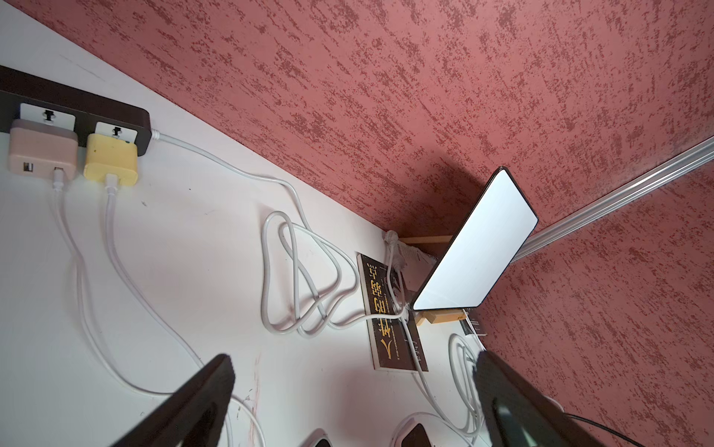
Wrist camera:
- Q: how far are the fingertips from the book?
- 38.9 centimetres
